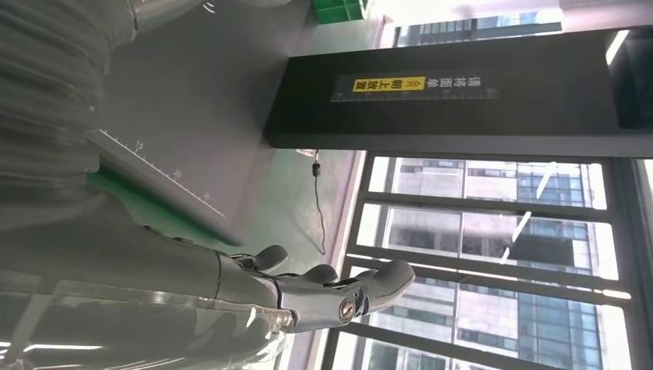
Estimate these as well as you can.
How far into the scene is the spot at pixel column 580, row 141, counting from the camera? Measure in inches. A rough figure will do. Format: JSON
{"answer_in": 13}

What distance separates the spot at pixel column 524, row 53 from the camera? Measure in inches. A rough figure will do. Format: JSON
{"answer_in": 14}

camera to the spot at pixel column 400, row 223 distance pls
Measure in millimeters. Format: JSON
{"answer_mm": 2910}

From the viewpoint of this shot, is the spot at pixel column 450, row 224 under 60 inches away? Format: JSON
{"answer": false}

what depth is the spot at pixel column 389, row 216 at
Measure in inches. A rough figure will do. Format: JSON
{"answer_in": 117}

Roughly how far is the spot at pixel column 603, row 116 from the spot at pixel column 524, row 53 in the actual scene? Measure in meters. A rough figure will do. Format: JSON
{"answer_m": 0.11}

